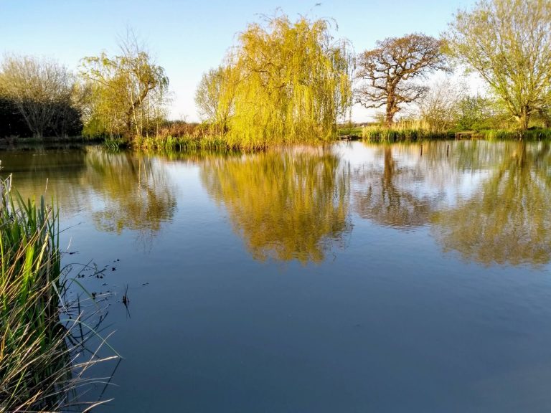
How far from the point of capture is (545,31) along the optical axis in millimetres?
23125

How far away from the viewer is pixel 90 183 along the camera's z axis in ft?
34.9

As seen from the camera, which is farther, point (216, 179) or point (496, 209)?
point (216, 179)

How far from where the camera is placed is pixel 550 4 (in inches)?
888

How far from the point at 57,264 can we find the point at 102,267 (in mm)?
1455

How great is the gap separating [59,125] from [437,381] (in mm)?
41700

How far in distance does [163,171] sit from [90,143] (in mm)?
23124

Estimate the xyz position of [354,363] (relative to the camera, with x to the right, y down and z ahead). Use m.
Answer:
(0.55, 1.10, 2.57)

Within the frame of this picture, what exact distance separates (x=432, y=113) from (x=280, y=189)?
95.7 feet

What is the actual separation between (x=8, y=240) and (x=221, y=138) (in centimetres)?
2088

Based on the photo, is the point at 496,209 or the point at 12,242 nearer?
the point at 12,242

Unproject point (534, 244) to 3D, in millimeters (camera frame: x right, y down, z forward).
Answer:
(3340, 485, 4730)

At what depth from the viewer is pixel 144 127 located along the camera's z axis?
26.5m

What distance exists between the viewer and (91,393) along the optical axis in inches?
92.5

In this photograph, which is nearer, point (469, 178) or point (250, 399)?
point (250, 399)

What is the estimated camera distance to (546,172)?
422 inches

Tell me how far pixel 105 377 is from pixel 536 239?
5.25 metres

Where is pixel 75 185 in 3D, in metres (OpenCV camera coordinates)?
(-5.64, -0.60, 10.38)

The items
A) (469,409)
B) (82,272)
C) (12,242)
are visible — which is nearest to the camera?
(469,409)

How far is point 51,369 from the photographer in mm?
2260

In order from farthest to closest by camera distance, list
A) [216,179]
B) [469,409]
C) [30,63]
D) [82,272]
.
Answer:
1. [30,63]
2. [216,179]
3. [82,272]
4. [469,409]

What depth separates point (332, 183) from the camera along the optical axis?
9633mm

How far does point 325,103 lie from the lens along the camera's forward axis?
16.2m
